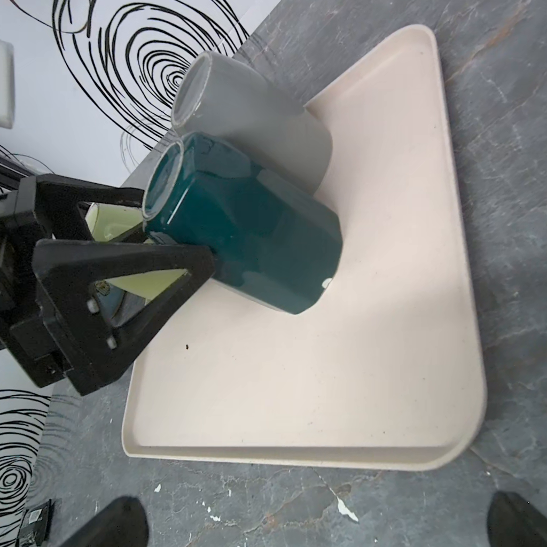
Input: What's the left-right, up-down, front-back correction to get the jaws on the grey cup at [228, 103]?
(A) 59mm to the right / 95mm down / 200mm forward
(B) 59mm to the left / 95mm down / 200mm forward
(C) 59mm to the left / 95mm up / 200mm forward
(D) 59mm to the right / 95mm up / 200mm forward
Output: (C) 59mm to the left / 95mm up / 200mm forward
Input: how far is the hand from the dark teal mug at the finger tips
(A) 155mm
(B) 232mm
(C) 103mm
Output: (A) 155mm
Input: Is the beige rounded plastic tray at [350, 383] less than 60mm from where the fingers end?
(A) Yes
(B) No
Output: (B) No
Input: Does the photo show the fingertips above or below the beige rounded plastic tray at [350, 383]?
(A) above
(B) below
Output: (B) below
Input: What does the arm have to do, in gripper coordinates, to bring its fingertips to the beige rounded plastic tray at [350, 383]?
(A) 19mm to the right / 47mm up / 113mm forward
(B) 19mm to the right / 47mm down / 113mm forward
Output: (B) 19mm to the right / 47mm down / 113mm forward
